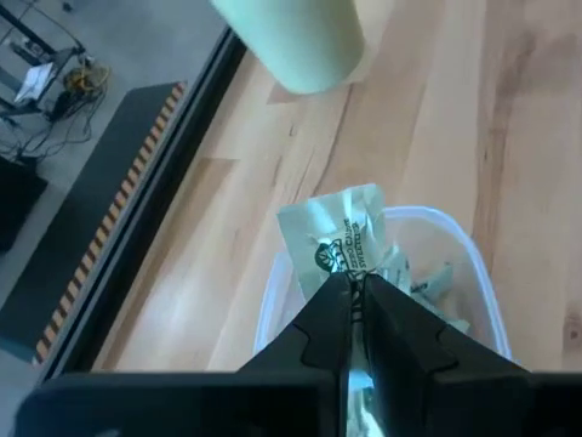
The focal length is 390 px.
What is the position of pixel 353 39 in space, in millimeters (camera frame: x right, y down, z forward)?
(45, -128, 280)

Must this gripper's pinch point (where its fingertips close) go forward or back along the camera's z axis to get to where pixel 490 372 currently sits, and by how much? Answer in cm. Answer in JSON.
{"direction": "back", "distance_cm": 5.3}

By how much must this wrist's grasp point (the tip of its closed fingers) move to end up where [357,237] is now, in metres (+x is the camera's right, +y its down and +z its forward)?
(0.000, -0.015, 0.001)

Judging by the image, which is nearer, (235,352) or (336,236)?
(336,236)

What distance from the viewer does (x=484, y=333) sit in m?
0.169

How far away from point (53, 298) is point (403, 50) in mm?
1925

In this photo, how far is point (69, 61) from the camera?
9.378 ft

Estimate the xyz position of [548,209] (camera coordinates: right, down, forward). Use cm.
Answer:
(12.5, -0.4, 18.0)

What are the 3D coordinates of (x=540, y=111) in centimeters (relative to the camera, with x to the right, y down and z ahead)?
(13.8, -5.9, 20.6)

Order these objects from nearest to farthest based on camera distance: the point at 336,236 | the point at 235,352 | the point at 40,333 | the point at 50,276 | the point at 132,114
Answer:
the point at 336,236 → the point at 235,352 → the point at 40,333 → the point at 50,276 → the point at 132,114

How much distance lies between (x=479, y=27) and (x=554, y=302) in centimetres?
18.9

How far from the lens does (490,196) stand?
19.8 cm

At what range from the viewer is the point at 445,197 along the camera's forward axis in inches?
8.26

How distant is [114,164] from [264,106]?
77.53 inches

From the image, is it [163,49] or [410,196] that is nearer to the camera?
[410,196]

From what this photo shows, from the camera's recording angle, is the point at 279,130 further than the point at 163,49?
No

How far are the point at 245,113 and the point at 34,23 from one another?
368.6 centimetres

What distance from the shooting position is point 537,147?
0.647 ft

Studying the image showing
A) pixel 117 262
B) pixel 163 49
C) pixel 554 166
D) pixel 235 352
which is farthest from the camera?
pixel 163 49

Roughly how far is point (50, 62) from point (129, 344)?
3219 mm

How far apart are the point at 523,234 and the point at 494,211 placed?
0.019 metres

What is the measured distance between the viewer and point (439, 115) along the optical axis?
0.236 m

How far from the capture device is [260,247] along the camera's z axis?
0.843ft

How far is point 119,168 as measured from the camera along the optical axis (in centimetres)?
203.1

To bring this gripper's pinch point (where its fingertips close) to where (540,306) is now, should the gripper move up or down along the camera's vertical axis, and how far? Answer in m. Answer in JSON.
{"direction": "down", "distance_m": 0.019}

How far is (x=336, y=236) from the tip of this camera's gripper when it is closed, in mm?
16

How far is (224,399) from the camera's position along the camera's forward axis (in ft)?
0.117
